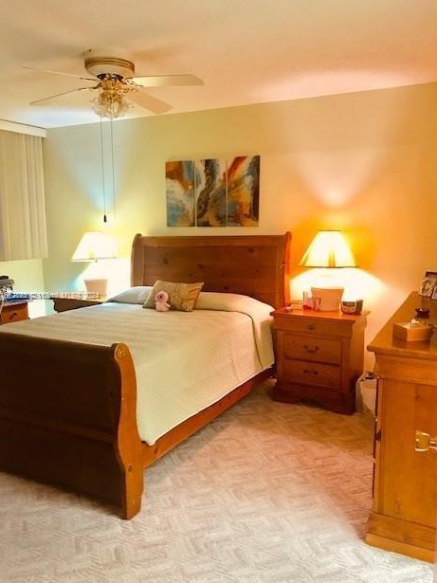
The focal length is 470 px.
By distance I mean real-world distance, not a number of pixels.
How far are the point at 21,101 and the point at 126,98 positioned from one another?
1.17 m

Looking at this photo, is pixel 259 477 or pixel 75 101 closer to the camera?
pixel 259 477

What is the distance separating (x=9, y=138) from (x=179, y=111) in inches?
72.3

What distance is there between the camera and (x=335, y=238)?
3634 millimetres

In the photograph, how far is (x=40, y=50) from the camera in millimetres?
2778

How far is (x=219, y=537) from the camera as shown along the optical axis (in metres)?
2.08

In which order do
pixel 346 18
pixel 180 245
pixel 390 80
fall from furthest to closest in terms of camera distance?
1. pixel 180 245
2. pixel 390 80
3. pixel 346 18

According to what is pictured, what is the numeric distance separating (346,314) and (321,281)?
0.50 meters

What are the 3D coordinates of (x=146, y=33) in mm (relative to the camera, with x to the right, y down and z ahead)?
(-384, -1375, 2528)

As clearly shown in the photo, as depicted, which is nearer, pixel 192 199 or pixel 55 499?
pixel 55 499

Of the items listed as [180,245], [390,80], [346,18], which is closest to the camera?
[346,18]

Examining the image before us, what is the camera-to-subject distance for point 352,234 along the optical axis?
381 centimetres

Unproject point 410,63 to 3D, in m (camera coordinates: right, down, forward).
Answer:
(1.22, -1.45, 3.01)

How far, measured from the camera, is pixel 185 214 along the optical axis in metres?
4.46

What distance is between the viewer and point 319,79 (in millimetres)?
3347

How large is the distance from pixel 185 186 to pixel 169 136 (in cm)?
50

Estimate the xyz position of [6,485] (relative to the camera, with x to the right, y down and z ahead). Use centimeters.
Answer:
(-112, 102, 247)

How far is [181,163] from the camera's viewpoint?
444 cm

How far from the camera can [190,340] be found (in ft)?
9.39

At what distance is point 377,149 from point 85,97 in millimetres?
2311

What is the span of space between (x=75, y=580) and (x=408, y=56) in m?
3.24

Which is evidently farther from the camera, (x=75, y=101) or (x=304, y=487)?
(x=75, y=101)

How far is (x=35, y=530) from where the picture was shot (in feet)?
6.92
